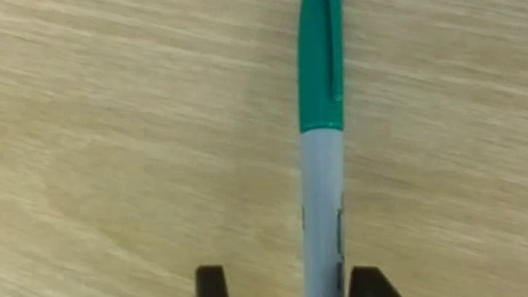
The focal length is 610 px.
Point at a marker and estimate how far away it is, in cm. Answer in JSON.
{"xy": [323, 187], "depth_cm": 17.1}
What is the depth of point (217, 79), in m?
0.203
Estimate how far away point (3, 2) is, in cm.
21.9
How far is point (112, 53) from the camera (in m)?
0.211
